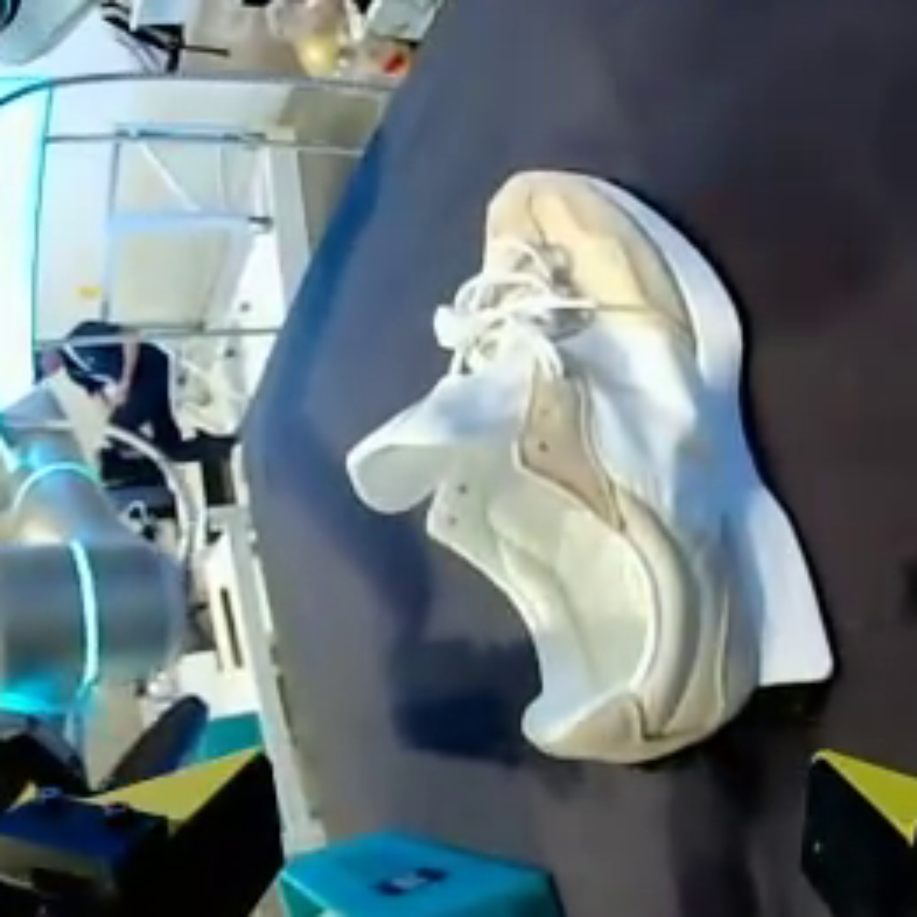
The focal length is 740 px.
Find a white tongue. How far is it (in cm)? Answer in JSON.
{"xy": [474, 414], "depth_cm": 25.8}
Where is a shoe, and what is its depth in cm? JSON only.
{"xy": [575, 460], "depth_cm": 26.3}
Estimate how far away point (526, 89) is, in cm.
42.5
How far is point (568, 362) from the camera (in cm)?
28.1
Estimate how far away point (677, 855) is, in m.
0.37
